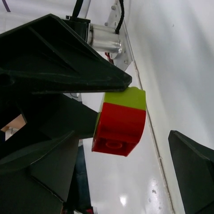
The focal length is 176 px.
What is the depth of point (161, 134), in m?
0.335
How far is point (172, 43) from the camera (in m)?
0.301
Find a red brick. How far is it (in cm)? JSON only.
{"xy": [116, 127], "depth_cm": 12.2}
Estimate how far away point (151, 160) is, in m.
0.361
